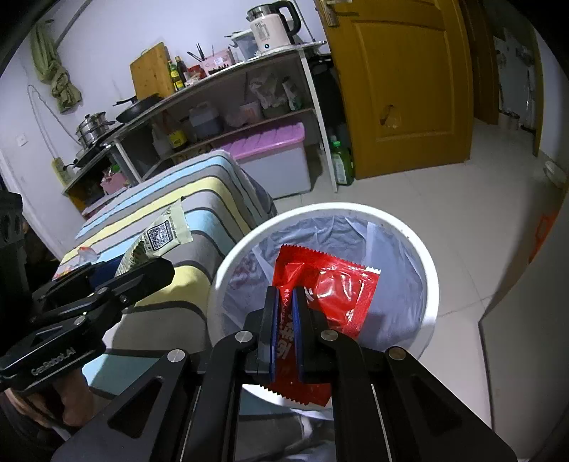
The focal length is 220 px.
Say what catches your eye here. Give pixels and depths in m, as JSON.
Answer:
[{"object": "bin", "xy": [355, 208], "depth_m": 0.268}, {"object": "red wrapper", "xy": [330, 295], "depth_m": 0.120}]

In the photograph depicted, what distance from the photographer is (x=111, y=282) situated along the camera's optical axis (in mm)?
92

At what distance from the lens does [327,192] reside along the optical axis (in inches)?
43.31

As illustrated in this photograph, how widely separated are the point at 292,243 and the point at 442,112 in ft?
3.813

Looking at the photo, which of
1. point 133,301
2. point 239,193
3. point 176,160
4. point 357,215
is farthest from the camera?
point 176,160

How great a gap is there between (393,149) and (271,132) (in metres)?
0.636

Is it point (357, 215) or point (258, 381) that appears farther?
point (357, 215)

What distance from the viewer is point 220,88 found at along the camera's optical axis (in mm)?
1048

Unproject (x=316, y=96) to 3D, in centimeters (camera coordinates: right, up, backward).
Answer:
(13.4, 56.7, -73.6)

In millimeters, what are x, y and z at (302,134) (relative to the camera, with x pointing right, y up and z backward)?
(90, 479, -922)

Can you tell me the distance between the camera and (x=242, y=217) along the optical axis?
1.394ft

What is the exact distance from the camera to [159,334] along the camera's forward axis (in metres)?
0.163

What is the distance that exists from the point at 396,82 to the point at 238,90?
0.886 m

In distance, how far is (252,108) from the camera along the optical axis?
102.2cm

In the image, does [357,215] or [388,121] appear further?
[388,121]

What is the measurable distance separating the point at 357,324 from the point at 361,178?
110.2 cm

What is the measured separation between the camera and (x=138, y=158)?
101.3 centimetres

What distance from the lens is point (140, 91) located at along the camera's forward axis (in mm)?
941
